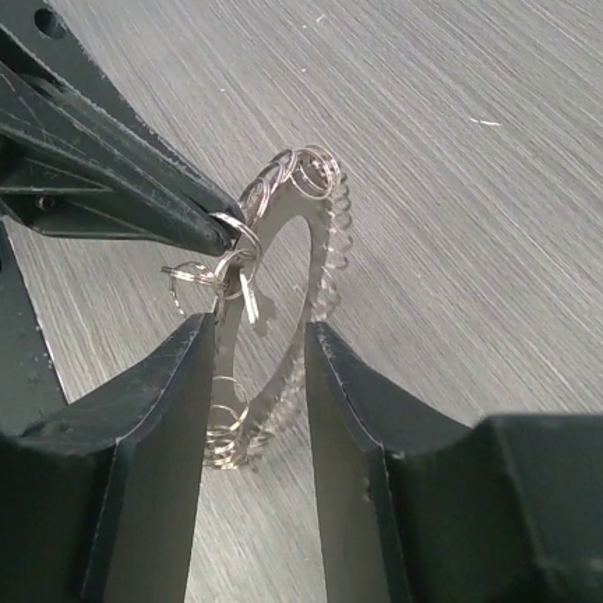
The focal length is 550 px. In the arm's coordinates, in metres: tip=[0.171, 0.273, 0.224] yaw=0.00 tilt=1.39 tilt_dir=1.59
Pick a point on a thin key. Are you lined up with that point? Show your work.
Thin key: pixel (243, 278)
Where the gripper would land, going straight down: (307, 466)
Gap right in the picture ≈ -0.007 m
Gap up in the picture ≈ 0.027 m
Picture right, in the arm's axes = (cos(yaw), sin(yaw)) = (cos(0.00), sin(0.00)) = (1.000, 0.000)
Picture up, in the arm's axes = (-sin(yaw), cos(yaw)) = (0.000, 1.000)
Move = gap right · picture right + gap up · picture up = -0.007 · (1.000, 0.000) + 0.027 · (0.000, 1.000) = (-0.007, 0.027) m
Target = tip + move = (0.171, 0.273) + (-0.007, 0.027) = (0.164, 0.300) m
Distance to move = √((-0.007)² + 0.027²) = 0.028 m
Lined up (within 0.02 m)? 0.028 ≥ 0.02, so no
